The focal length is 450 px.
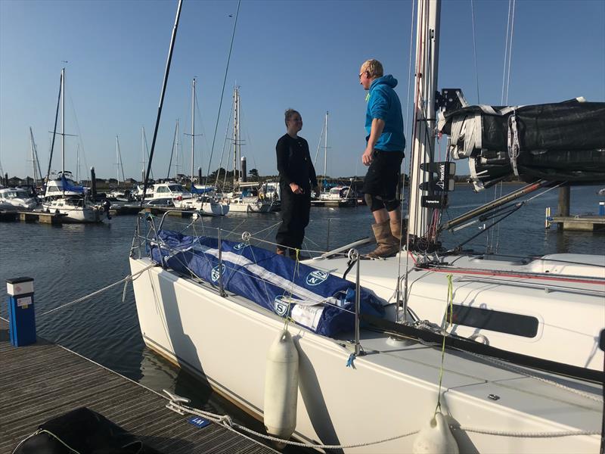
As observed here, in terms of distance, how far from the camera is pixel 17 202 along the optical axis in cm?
3834

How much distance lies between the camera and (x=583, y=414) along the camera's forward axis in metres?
2.27

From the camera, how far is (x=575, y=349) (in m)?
2.75

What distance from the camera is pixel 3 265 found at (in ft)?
52.9

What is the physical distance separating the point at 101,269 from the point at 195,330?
1169 cm

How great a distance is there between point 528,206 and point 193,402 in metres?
47.5

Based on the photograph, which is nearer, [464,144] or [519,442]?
[519,442]

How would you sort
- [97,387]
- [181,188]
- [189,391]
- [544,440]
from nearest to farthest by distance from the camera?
[544,440] → [97,387] → [189,391] → [181,188]

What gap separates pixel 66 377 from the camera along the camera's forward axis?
4770mm

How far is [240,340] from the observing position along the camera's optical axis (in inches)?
160

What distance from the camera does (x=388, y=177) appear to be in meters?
4.54

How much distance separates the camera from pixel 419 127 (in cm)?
482

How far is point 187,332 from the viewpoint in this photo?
501cm

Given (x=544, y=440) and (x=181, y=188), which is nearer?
(x=544, y=440)

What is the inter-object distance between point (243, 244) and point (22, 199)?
41.2 metres

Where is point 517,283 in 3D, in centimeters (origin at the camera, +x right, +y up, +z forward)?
(159, -42, 329)

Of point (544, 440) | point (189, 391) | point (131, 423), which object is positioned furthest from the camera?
point (189, 391)

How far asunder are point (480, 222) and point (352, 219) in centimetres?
3161

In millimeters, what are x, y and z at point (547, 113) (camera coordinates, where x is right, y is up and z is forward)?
(1831, 849, 3334)

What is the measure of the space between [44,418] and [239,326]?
1.89m

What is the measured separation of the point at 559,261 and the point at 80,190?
41.3m

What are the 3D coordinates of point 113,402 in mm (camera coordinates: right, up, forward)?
(-1804, -1674, 4273)
